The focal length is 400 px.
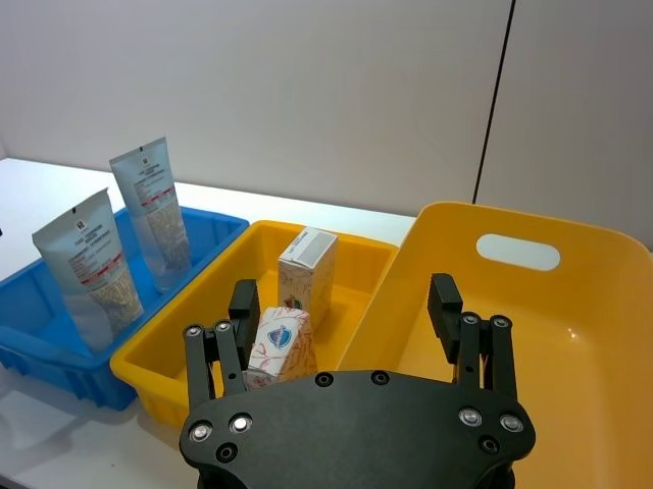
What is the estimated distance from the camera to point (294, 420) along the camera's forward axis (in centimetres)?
11.0

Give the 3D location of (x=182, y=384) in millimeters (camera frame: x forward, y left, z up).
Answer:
(292, 108, -104)

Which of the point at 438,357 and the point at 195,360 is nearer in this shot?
the point at 195,360

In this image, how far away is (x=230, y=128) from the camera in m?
0.65

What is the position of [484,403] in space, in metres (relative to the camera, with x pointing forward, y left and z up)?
(0.112, -0.044, -0.045)

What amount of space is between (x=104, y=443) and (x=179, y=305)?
0.13m

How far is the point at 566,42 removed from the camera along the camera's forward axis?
0.44 metres

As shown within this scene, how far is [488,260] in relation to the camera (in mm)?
433

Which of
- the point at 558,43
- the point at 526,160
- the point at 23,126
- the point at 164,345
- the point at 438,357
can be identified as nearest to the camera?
the point at 164,345

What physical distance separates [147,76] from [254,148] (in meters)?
0.20

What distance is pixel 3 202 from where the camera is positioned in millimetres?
679

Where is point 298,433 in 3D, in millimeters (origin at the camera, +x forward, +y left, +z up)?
(107, 8, -51)

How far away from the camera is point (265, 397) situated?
0.12 metres

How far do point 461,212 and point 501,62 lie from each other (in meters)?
0.20

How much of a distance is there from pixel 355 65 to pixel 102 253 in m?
0.39

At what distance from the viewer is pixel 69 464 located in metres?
0.32

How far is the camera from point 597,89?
1.488ft

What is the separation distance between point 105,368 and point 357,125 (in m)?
0.43

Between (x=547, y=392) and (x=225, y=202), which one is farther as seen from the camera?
(x=225, y=202)

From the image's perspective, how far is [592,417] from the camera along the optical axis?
0.34 meters

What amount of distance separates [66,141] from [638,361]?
0.93 m

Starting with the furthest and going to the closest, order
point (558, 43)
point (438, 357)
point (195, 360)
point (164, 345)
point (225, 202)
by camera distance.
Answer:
point (225, 202) > point (558, 43) > point (438, 357) > point (164, 345) > point (195, 360)

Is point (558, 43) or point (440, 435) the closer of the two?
point (440, 435)
